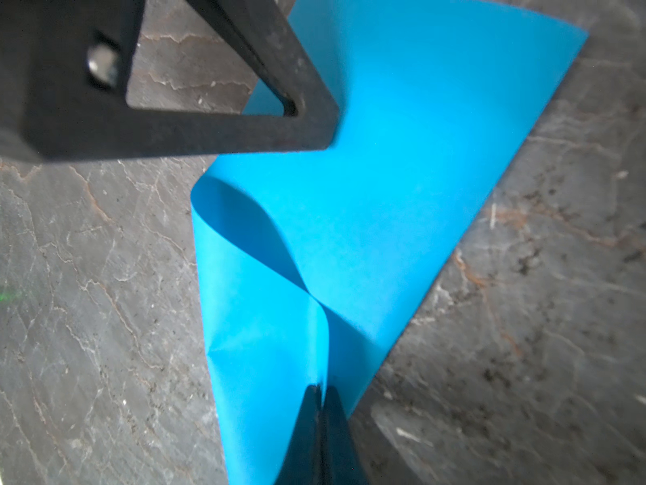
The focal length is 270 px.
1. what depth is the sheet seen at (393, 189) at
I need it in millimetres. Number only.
89
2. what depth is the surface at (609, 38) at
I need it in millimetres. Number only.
73
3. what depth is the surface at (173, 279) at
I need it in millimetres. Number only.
129
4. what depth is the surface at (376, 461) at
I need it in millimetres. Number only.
90
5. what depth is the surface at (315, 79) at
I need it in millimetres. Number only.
84
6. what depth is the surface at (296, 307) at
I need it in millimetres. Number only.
99
